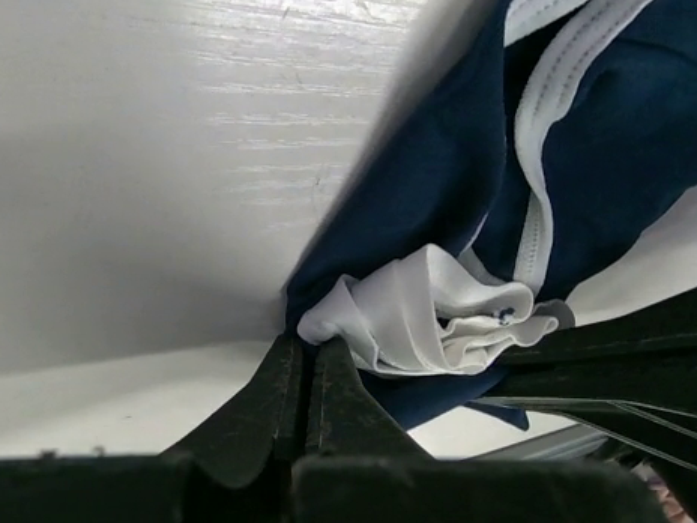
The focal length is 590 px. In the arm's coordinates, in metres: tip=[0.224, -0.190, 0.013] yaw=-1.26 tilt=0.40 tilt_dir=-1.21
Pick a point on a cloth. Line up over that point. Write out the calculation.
Cloth: pixel (634, 69)
Where the gripper would land: (306, 331)
Offset right in the picture: about 0.078 m
Offset up in the picture: about 0.057 m
Picture right, in the arm's axes = (cos(yaw), sin(yaw)) = (cos(-1.26), sin(-1.26)) = (0.306, -0.952)
Picture up, in the arm's axes = (-sin(yaw), cos(yaw)) = (0.952, 0.306)
Move = offset right * picture right + offset up * picture up = 0.078 * (0.306, -0.952) + 0.057 * (0.952, 0.306) = (0.078, -0.057) m
New position = tip + move = (0.224, -0.190) + (0.078, -0.057) = (0.302, -0.247) m
Distance to move = sqrt(0.078^2 + (-0.057)^2) = 0.097 m
Already lined up (within 0.02 m)? 0.097 >= 0.02, so no
